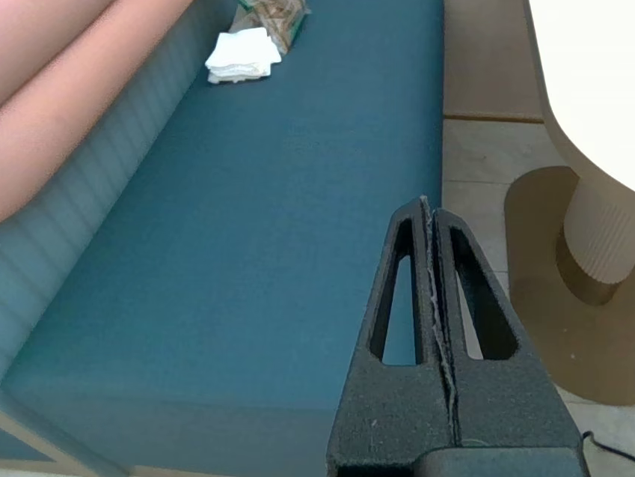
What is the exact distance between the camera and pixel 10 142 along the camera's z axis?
584 mm

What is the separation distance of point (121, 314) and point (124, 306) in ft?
0.040

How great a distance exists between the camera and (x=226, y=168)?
2.818 ft

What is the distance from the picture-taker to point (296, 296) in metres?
0.665

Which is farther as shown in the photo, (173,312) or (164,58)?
(164,58)

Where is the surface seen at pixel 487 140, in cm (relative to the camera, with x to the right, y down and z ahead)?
(56.7, -32.7, 157.1)

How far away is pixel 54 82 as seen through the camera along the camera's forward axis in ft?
2.086

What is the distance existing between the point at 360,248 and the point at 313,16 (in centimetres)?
77.4

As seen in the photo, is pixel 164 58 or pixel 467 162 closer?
pixel 164 58

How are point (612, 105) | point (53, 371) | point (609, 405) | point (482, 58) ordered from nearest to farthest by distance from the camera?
point (612, 105) < point (53, 371) < point (609, 405) < point (482, 58)

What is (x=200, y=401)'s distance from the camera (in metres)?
0.606

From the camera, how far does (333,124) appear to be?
91.4 cm

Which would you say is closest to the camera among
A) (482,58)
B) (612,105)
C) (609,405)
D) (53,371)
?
(612,105)

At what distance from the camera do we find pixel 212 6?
1.093 meters

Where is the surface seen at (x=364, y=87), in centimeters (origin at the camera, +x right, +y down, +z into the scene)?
(9.7, -30.5, 98.7)

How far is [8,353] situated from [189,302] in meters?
0.236

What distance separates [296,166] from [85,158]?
0.318 meters

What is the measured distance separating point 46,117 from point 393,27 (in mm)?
818

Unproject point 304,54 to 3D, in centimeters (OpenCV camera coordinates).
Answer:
(-2.8, -41.2, 110.2)

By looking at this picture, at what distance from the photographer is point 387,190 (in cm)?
77.9

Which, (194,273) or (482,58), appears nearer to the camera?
(194,273)

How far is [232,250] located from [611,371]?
0.807m

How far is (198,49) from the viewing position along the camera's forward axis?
3.487 ft
